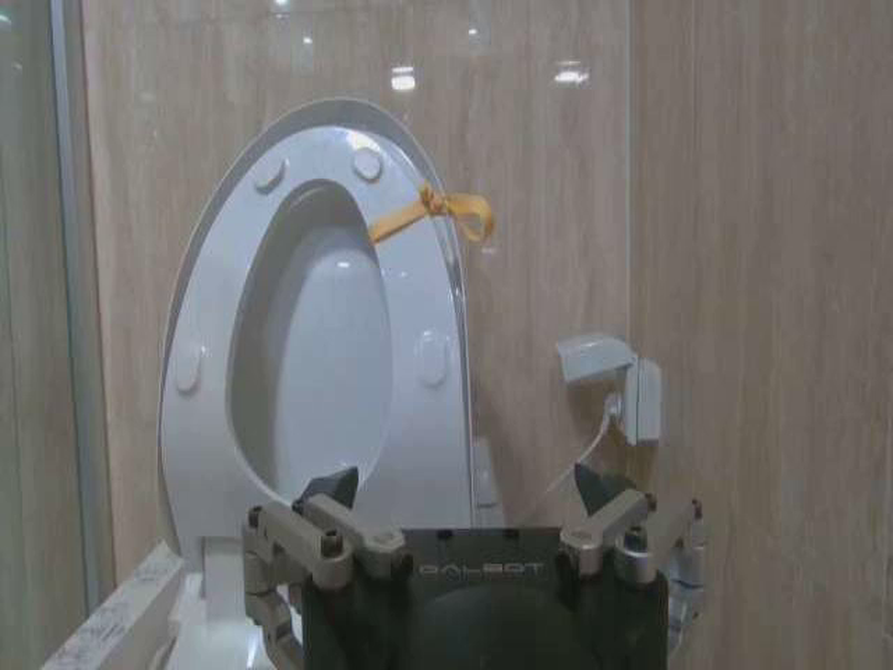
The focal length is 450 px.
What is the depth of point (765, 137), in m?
0.431
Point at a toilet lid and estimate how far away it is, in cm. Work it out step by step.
Location: (314, 345)
Endpoints: (168, 335), (462, 316)
Size in the image = sqrt((462 - 168)^2 + (335 - 316)^2) = 295 px
Actual size: about 33.9 cm
Distance from the camera = focal length * actual size / size in the image = 450 * 33.9 / 295 = 51.7 cm
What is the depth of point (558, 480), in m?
0.811
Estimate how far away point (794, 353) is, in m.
0.396
